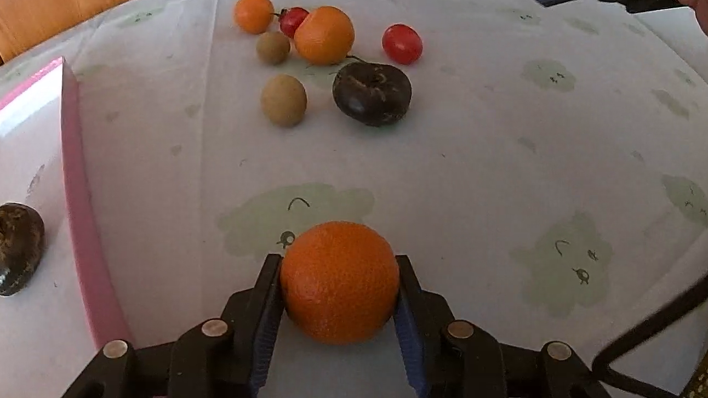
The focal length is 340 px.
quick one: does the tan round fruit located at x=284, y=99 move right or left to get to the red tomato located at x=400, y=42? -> right
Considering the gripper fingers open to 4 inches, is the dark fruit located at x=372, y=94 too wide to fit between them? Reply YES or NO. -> NO
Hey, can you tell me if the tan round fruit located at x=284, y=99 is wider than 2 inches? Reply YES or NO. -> NO
